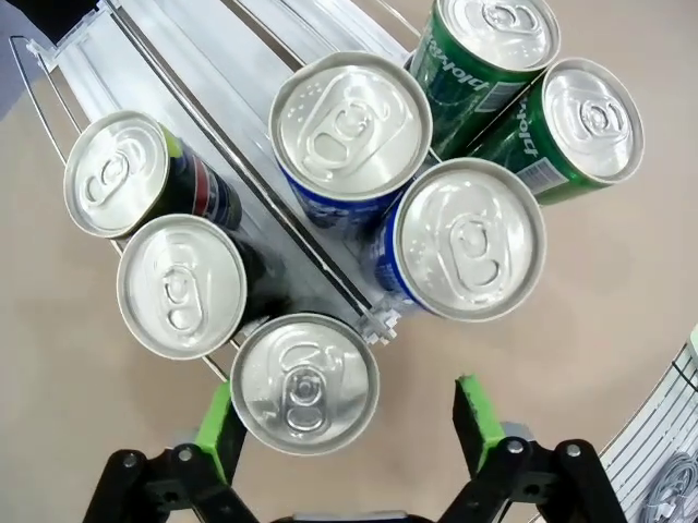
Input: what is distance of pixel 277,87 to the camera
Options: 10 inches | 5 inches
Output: 10 inches
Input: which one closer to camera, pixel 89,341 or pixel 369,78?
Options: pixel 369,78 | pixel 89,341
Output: pixel 369,78
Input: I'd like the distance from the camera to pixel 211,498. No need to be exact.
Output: 3 inches
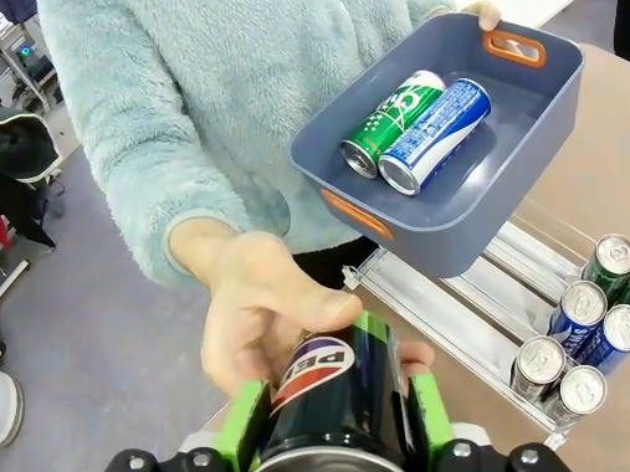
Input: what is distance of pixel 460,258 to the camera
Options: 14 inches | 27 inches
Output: 14 inches
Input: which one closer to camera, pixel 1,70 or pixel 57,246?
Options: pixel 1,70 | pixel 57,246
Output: pixel 57,246
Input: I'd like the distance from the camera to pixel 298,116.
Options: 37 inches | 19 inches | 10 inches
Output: 19 inches
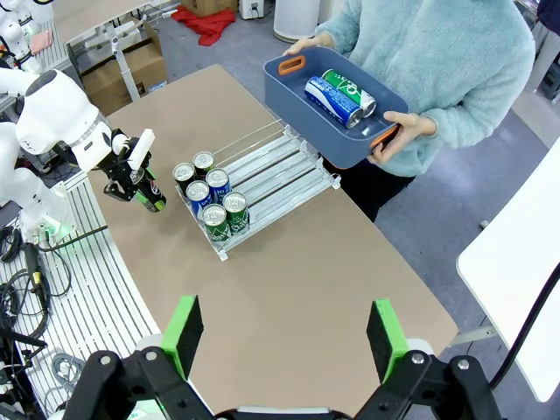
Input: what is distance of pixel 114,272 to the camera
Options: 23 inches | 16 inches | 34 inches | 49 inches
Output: 34 inches
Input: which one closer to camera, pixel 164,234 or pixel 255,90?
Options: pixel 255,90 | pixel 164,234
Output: pixel 164,234
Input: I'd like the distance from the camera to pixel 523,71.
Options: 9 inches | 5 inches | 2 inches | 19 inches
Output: 19 inches
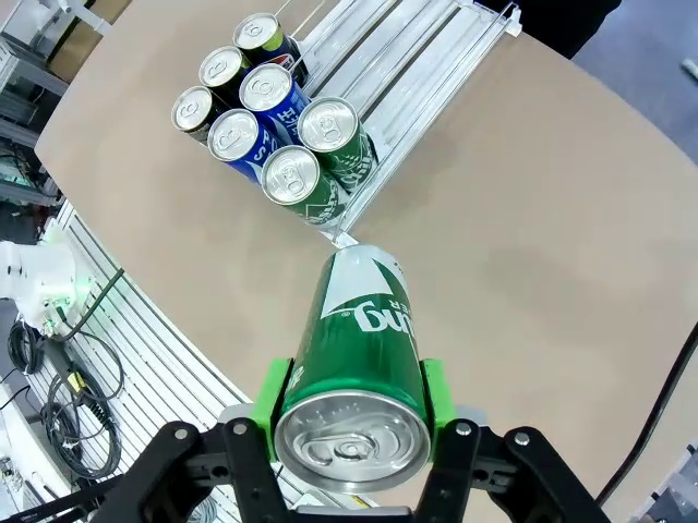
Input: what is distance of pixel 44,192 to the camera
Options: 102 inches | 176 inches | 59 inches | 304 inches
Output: 59 inches
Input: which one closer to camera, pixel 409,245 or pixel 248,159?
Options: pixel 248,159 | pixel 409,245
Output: pixel 248,159
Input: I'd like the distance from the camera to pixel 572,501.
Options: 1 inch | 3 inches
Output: 3 inches
